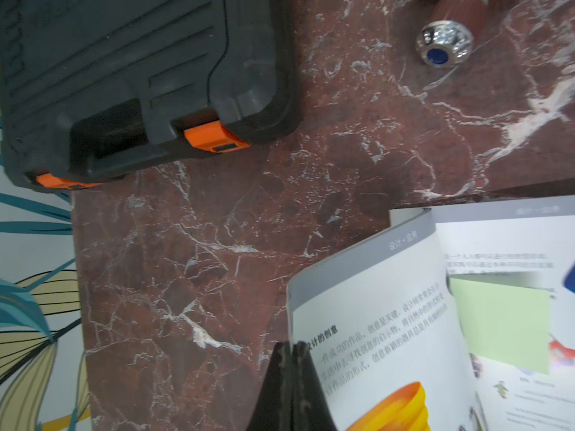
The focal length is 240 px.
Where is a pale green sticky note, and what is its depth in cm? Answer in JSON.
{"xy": [504, 313], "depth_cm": 17.4}
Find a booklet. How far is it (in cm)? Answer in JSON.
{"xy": [375, 313], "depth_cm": 12.1}
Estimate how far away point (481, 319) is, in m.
0.181
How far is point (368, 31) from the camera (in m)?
0.212
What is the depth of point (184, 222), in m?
0.288
